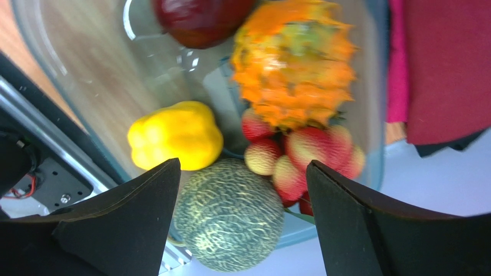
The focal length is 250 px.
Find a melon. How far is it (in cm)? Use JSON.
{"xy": [229, 216], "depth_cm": 22.2}
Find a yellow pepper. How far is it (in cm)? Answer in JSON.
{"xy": [176, 132], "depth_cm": 22.1}
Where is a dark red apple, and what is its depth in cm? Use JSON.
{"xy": [200, 21], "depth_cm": 18.3}
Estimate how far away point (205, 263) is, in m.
0.239
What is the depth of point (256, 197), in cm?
23.5
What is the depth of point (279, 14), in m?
0.173
